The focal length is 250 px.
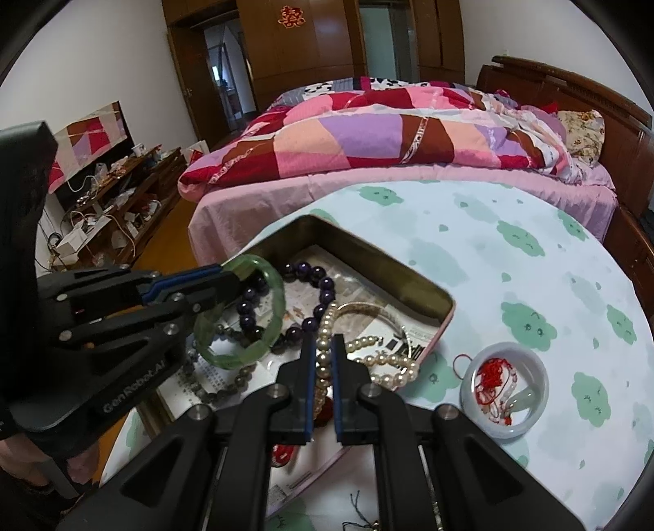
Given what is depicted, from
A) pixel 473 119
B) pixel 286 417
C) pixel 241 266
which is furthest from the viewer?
pixel 473 119

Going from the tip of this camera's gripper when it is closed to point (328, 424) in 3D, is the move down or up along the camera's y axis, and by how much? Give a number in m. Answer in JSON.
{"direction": "down", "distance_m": 0.057}

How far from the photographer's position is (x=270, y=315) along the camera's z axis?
20.3 cm

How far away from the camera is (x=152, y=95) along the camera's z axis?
1655mm

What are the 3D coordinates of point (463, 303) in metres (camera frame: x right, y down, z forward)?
(0.126, 0.021, 0.192)

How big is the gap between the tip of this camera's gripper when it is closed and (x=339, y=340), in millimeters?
21

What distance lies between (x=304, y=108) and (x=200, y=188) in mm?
517

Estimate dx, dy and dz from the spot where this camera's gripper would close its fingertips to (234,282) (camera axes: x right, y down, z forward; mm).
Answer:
(-54, -34, 20)

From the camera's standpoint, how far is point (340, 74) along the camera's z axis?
2.208m

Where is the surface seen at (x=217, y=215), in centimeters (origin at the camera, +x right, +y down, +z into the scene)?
(-32.4, -20.0, 73.4)

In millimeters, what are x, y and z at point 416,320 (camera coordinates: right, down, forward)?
(76, 32, 184)

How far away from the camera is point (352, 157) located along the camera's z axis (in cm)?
66.9

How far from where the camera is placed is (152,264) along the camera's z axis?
1.305 meters

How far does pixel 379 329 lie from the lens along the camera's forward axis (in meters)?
0.186

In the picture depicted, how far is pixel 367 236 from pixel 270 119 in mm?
1123

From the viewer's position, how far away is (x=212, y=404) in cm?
15.3

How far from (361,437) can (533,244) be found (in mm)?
297

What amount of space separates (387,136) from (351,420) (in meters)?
0.769

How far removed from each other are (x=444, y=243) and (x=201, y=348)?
0.793 feet

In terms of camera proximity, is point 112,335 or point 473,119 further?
point 473,119

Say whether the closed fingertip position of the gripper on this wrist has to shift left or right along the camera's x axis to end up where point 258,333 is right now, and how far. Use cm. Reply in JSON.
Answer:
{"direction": "left", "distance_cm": 4.7}

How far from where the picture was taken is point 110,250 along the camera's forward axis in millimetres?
1149

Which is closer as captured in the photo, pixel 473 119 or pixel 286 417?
pixel 286 417

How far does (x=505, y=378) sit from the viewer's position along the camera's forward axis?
13.8 cm

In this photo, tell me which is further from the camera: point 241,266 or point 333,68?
point 333,68

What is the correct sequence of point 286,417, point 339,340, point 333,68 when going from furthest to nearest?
1. point 333,68
2. point 339,340
3. point 286,417

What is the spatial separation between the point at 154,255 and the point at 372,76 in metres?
3.574
